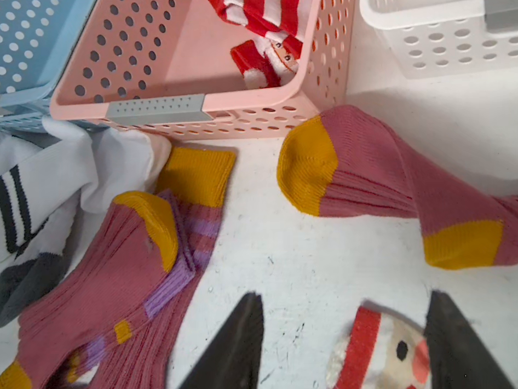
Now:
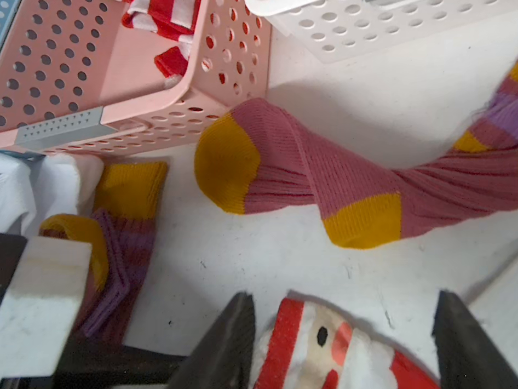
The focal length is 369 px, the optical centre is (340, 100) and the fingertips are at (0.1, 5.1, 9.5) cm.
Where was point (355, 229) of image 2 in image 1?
[449, 250]
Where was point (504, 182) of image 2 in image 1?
out of view
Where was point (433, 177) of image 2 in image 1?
out of view
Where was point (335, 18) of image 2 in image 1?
[441, 39]
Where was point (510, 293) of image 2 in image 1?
out of view
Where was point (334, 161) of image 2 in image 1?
[438, 181]
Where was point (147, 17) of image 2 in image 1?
[240, 10]
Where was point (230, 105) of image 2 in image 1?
[321, 108]
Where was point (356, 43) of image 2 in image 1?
[448, 64]
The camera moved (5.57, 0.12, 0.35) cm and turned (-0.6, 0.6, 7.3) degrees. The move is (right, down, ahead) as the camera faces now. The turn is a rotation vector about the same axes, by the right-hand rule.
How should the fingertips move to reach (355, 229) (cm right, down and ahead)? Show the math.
Same point in image 1: (449, 250)
Lens distortion: small
Without the rotation = (449, 250) rotated by (0.6, -0.6, -7.3) degrees = (462, 230)
Shift in x = 462 − 355 = 107 px
Pixels from centre = 462 − 340 = 122 px
Depth = (focal length × move right − pixels from centre × move ahead) ÷ shift = (369 × 5.57 − 122 × 0.35) ÷ 107 = (2055.33 − 42.7) ÷ 107 = 2012.63 ÷ 107 = 18.8 cm
Right of the camera ≈ 0.8 cm
Down from the camera ≈ 6.2 cm
From the fingertips = (right, down, depth) − fingertips = (0.8, 6.2, 18.8) − (0.1, 5.1, 9.5) = (0.7, 1.1, 9.3) cm
Is that point where the fingertips would close? no
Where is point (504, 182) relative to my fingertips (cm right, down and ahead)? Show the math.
Same point in image 1: out of view, so can't triangulate
Depth ≈ 18.0 cm
Right of the camera ≈ 8.0 cm
Down from the camera ≈ 3.7 cm
From the fingertips = (right, down, depth) − fingertips = (8.0, 3.7, 18.0) − (0.1, 5.1, 9.5) = (7.9, -1.4, 8.5) cm
Is that point where the fingertips would close? no
